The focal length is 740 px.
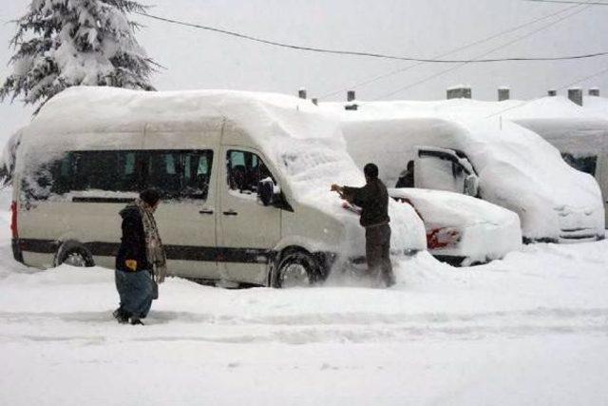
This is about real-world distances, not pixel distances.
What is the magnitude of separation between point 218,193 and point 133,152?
5.16ft

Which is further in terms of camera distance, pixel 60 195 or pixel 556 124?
pixel 556 124

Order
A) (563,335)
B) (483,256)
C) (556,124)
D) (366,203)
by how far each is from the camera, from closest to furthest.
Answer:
(563,335) < (366,203) < (483,256) < (556,124)

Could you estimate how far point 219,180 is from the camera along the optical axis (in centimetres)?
967

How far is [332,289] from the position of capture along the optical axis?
28.2 feet

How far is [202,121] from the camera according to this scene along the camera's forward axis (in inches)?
391

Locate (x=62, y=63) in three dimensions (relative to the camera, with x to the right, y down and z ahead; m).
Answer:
(-5.70, -3.29, 17.48)

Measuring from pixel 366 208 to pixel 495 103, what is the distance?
39.5 metres

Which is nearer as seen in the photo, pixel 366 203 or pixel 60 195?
pixel 366 203

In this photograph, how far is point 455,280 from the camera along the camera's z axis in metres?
9.66

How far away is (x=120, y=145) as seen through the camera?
10.5m

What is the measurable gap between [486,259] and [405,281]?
2112mm

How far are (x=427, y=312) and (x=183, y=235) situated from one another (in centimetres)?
371

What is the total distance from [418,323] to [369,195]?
2179 mm

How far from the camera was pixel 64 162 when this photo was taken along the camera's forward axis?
11102mm

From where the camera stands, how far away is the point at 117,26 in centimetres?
1767

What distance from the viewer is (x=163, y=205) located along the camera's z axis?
10.1 metres

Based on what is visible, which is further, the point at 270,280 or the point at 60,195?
the point at 60,195

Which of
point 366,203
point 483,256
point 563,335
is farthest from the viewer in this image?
point 483,256

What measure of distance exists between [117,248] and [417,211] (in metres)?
4.40

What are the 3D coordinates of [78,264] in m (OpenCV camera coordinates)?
(-3.29, 0.90, 10.81)

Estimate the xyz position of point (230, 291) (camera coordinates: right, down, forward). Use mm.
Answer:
(-900, 1080, 9070)

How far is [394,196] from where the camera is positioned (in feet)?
38.1
